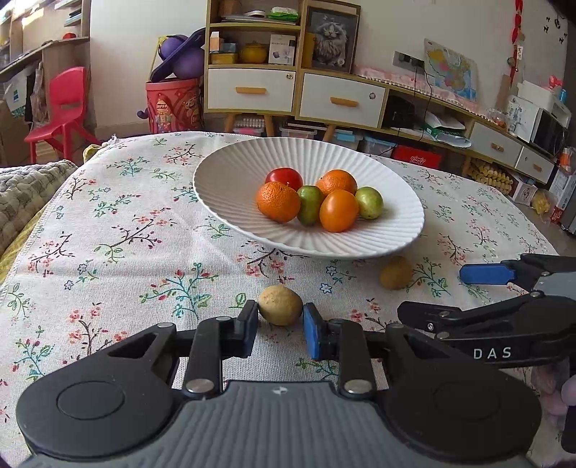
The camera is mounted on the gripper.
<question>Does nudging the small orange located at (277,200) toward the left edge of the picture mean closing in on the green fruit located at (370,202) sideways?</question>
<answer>No</answer>
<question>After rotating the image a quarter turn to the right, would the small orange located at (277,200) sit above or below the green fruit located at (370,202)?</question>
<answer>Above</answer>
